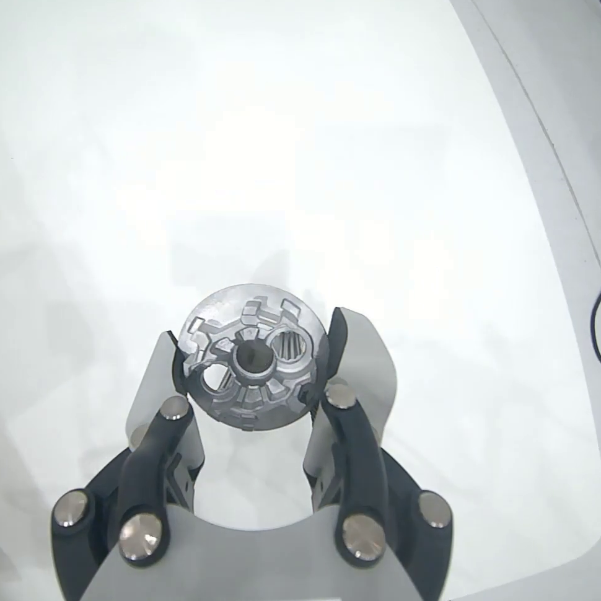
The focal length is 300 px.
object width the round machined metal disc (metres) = 0.05
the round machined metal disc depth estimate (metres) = 0.10
